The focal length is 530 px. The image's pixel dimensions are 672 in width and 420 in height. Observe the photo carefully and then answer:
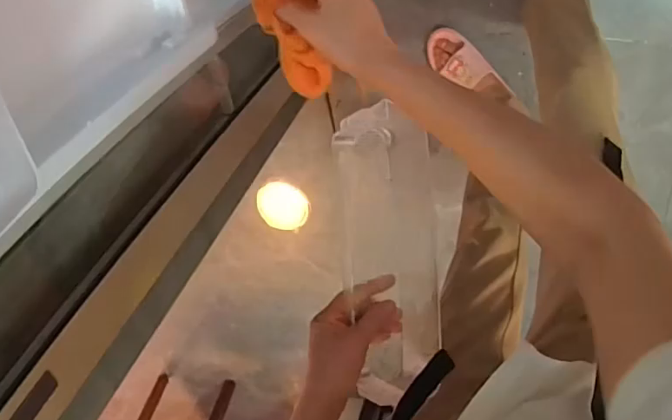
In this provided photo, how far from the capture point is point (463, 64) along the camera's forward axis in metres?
1.026

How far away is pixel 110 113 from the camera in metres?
0.312

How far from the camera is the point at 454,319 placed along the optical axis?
0.672 m

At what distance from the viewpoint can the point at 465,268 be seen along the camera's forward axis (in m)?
0.743

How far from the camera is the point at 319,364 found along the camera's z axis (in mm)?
489

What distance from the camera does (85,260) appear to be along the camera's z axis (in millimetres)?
484

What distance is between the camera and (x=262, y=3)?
476 mm

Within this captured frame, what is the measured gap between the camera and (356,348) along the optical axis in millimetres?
498
